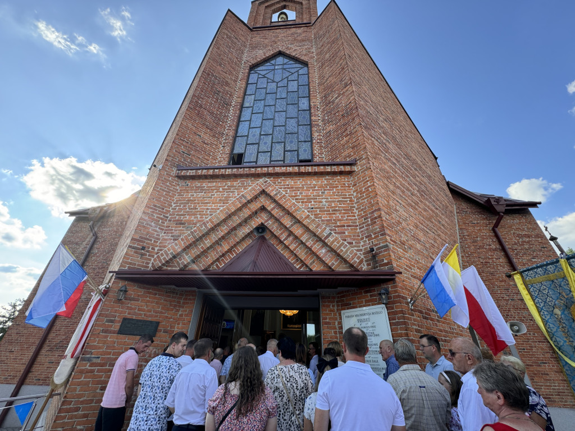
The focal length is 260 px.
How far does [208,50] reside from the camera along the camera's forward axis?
32.4 feet

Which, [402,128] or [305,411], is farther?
[402,128]

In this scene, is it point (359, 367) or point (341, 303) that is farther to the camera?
point (341, 303)

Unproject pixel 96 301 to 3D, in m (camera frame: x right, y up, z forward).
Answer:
(-3.59, -1.62, 4.85)

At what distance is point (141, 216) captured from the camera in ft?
18.2

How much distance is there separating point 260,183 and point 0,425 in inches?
423

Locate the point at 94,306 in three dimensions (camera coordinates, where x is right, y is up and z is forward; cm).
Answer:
(-361, -170, 480)

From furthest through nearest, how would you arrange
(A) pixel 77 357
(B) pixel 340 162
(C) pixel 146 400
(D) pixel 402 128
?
(D) pixel 402 128, (B) pixel 340 162, (A) pixel 77 357, (C) pixel 146 400

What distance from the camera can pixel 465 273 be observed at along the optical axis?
4.70 metres

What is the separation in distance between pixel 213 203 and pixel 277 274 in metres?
2.50

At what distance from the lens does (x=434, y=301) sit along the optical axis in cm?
389

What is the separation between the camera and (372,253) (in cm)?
484

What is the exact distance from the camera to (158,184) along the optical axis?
608 centimetres

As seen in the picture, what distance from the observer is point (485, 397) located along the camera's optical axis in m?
1.76

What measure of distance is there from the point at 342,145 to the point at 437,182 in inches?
182

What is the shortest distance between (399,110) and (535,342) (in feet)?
27.4

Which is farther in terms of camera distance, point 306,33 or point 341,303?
point 306,33

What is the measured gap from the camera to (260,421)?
2.24 metres

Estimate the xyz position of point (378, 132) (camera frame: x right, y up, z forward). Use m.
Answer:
(2.45, 2.24, 6.90)

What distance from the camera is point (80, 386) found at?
13.4ft

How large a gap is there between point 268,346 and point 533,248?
940 centimetres

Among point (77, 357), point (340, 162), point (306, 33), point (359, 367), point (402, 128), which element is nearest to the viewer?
point (359, 367)

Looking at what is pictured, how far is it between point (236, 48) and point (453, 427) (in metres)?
12.3
